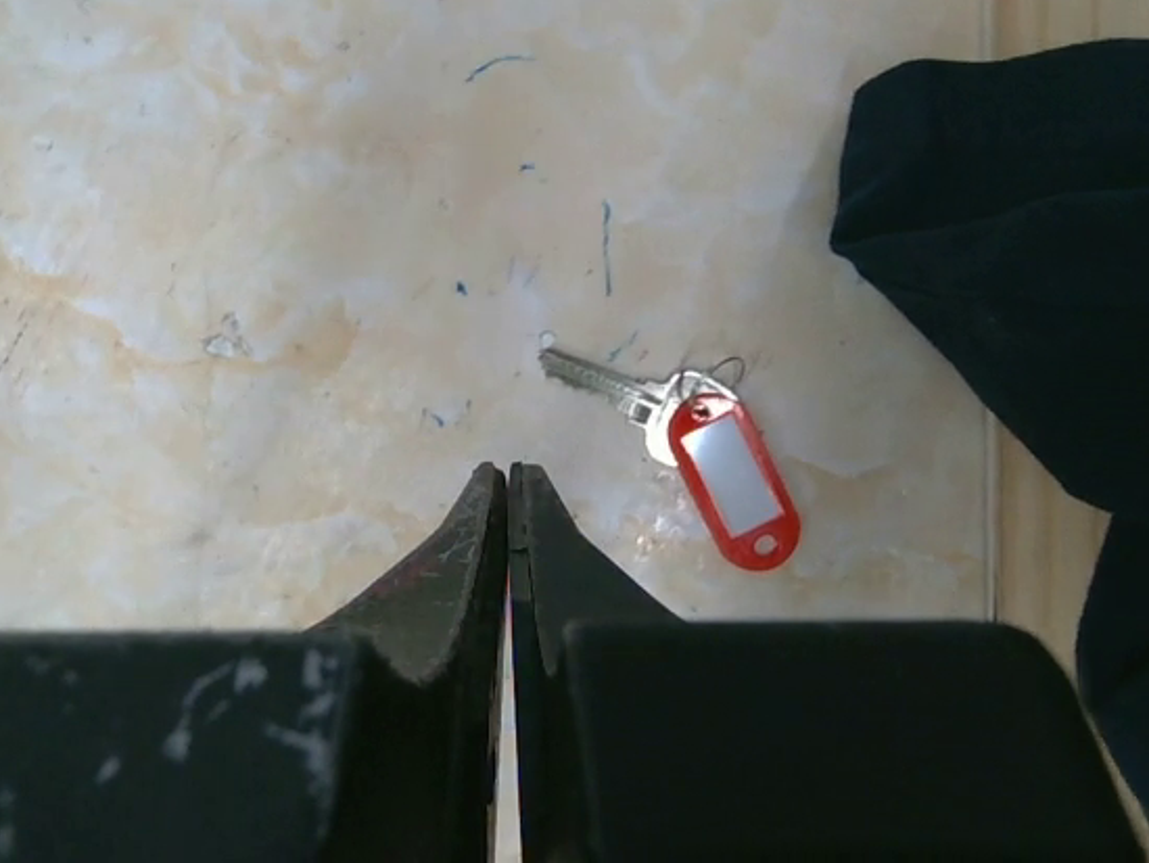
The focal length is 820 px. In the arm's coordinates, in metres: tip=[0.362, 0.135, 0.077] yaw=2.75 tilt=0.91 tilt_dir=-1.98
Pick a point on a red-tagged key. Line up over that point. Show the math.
Red-tagged key: pixel (728, 467)
Going straight down, the gripper lands at: (511, 455)
Offset right in the image ≈ 0.056 m
Offset up in the image ≈ -0.003 m
Image right, in the arm's axes = (cos(yaw), sin(yaw)) = (cos(2.75), sin(2.75)) = (-0.924, 0.382)
Image up, in the arm's axes = (-sin(yaw), cos(yaw)) = (-0.382, -0.924)
Move = offset right × image right + offset up × image up = 0.056 × (-0.924, 0.382) + (-0.003) × (-0.382, -0.924) = (-0.051, 0.024) m
Target = tip + move = (0.362, 0.135) + (-0.051, 0.024) = (0.311, 0.159) m
Distance to move = √((-0.051)² + 0.024²) = 0.056 m
Lined up before the move (within 0.02 m)? 0.056 ≥ 0.02, so no
